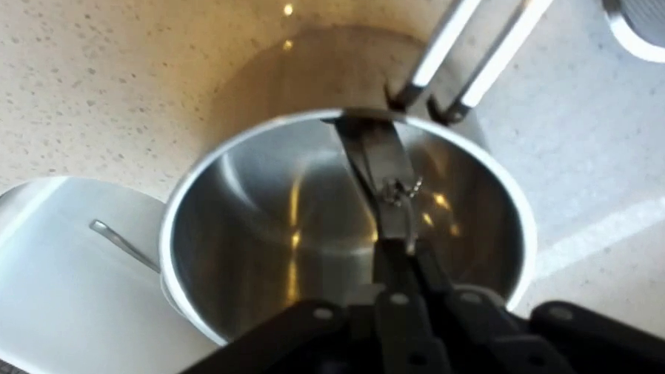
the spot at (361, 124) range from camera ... 0.22 m.
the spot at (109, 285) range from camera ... 0.63 m.
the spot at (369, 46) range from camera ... 0.27 m.
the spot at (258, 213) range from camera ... 0.34 m.
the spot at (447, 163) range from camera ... 0.31 m.
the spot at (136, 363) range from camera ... 0.61 m.
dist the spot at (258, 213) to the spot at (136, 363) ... 0.37 m.
